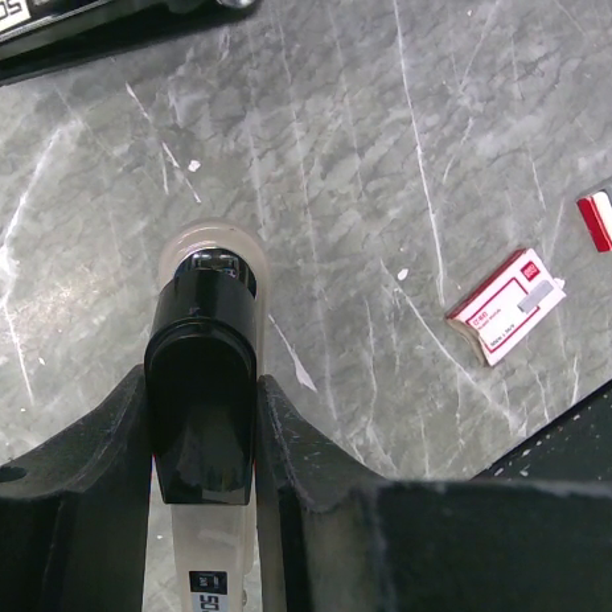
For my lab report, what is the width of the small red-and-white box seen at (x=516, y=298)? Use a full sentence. The small red-and-white box seen at (x=516, y=298) is approximately 41 mm in width.
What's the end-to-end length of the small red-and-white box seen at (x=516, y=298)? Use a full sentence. In the real world, the longest dimension of the small red-and-white box seen at (x=516, y=298) is about 65 mm.
